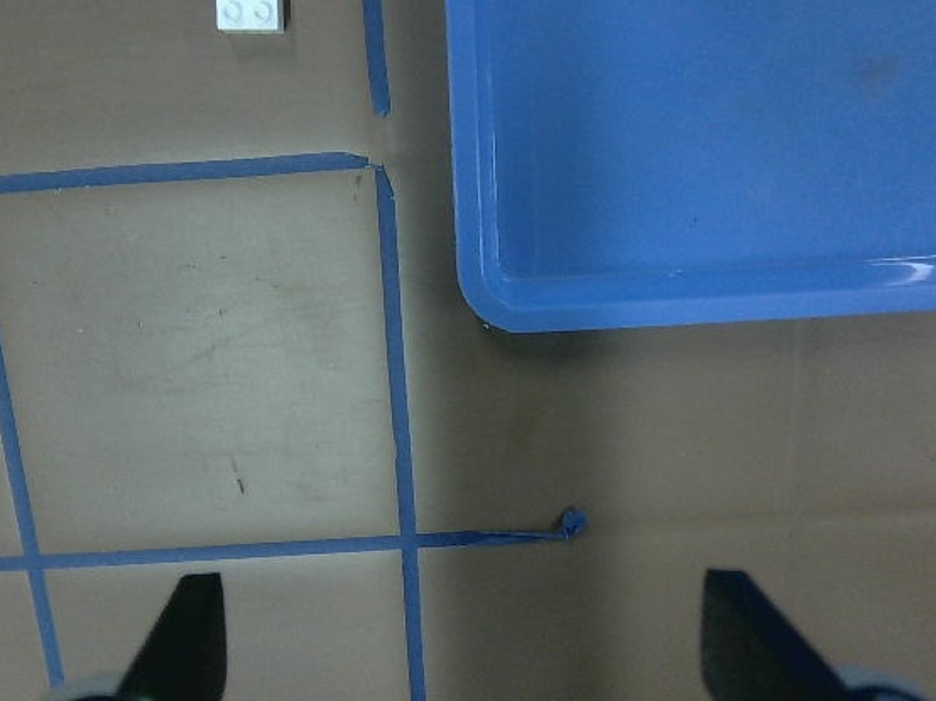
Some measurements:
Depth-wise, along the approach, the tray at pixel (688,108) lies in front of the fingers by 29.0 centimeters.
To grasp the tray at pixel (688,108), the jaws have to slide right.
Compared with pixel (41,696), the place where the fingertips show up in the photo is higher.
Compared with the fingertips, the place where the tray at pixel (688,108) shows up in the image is higher.
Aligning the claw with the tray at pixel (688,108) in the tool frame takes 14.1 centimeters to the right and 13.1 centimeters up.
